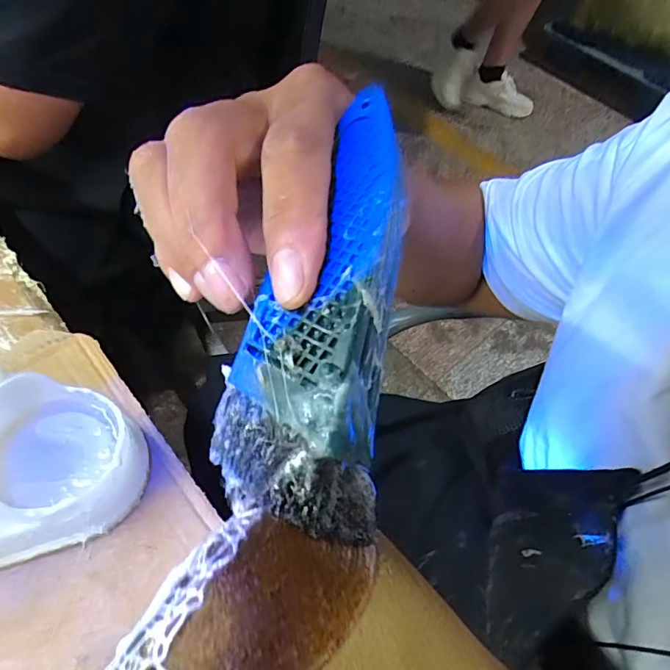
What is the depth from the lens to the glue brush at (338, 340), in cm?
12.7
